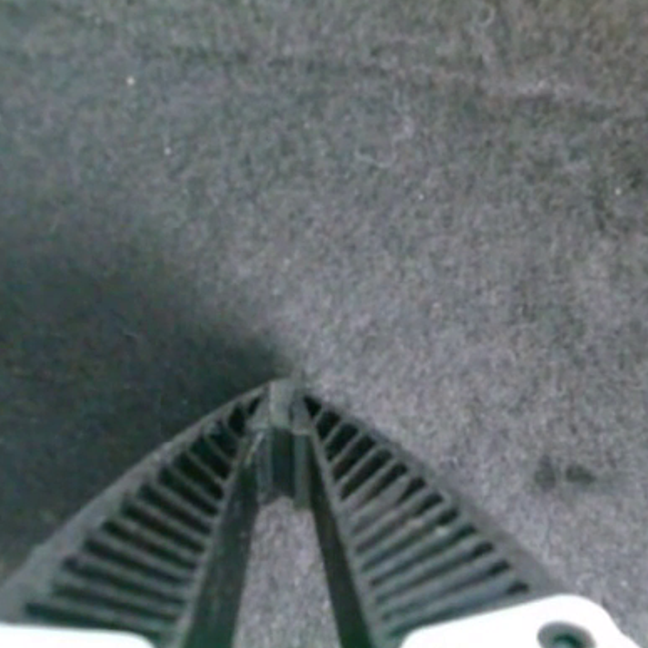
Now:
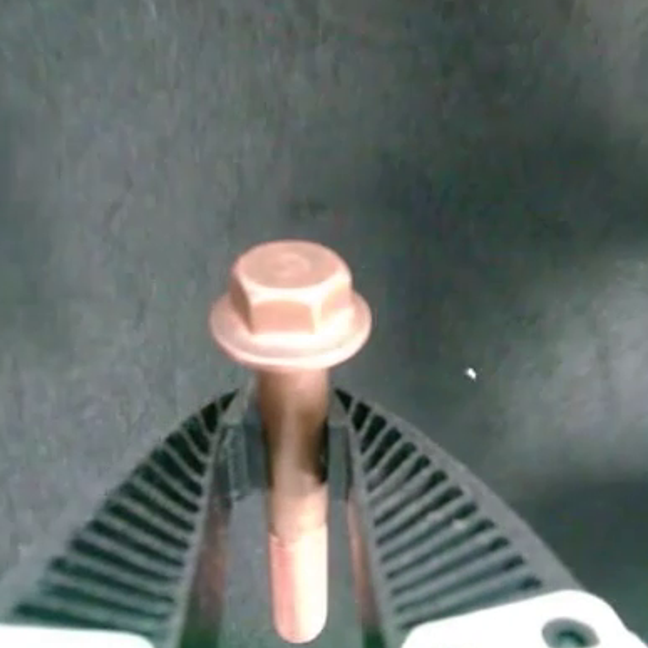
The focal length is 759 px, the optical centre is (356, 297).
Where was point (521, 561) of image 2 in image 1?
on the gripper
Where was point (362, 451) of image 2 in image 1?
on the gripper
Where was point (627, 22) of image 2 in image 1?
out of view
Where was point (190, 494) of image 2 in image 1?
on the gripper
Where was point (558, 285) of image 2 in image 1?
out of view
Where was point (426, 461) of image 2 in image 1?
on the gripper
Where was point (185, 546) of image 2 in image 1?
on the gripper
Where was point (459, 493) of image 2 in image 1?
on the gripper
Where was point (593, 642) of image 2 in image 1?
on the gripper
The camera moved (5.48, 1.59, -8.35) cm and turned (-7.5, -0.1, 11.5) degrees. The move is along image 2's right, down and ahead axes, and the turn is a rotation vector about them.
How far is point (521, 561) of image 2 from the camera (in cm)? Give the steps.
Same point in image 1: it moves with the camera, so can't triangulate
Depth ≈ 8.9 cm
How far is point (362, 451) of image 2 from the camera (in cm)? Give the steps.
Same point in image 1: it moves with the camera, so can't triangulate
Depth ≈ 11.3 cm
